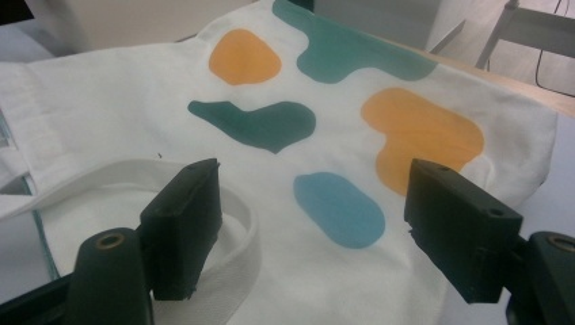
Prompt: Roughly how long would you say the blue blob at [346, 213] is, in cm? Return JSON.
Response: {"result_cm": 6.8}

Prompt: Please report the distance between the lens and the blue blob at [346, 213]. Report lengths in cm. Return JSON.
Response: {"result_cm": 20.4}

